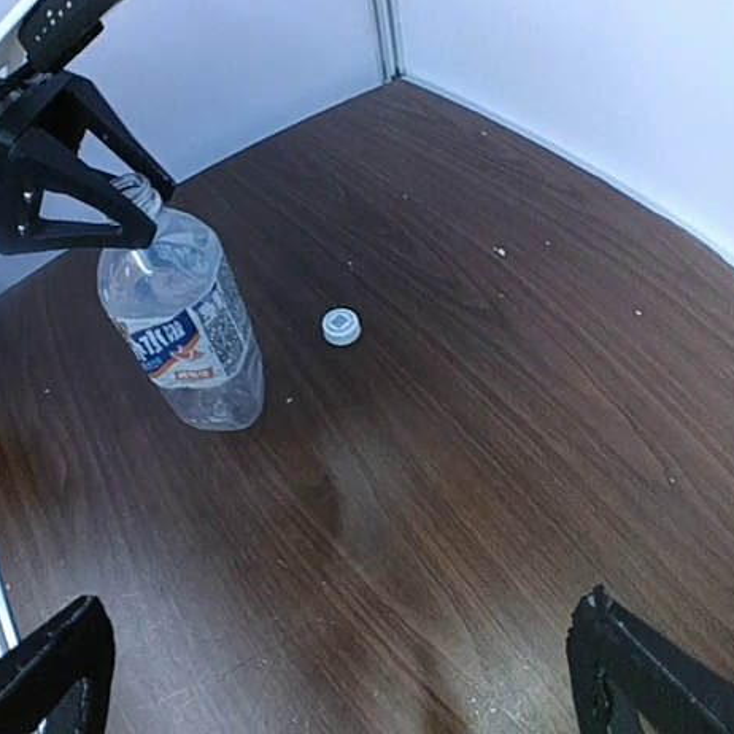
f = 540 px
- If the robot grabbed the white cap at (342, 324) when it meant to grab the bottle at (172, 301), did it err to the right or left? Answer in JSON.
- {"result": "right"}
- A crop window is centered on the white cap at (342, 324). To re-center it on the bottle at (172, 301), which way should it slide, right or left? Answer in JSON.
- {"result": "left"}
